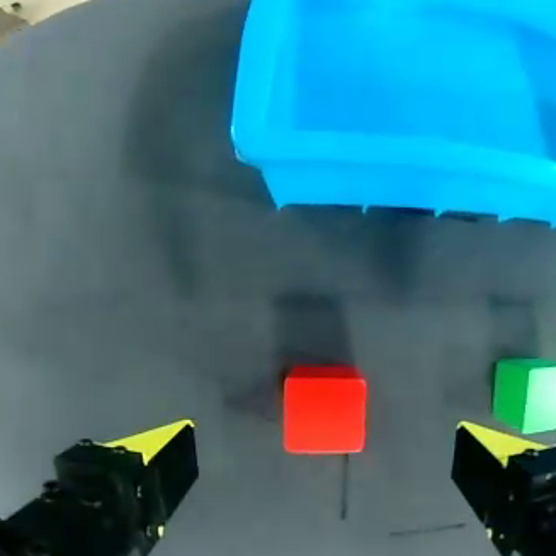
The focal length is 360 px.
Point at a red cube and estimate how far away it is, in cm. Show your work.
Pixel: (325, 395)
Edge pixels: (284, 409), (364, 409)
Size in pixels = 364 − 284 = 80 px
Physical size ≈ 2.9 cm
Distance from the camera = focal length × physical size ÷ size in pixels = 360 × 2.9 ÷ 80 = 13.1 cm
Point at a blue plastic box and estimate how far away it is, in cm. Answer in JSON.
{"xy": [437, 63], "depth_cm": 15.8}
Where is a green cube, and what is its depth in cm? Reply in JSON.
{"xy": [533, 390], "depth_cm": 12.7}
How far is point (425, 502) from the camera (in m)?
0.152
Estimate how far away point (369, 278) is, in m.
0.155
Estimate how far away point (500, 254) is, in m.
0.158
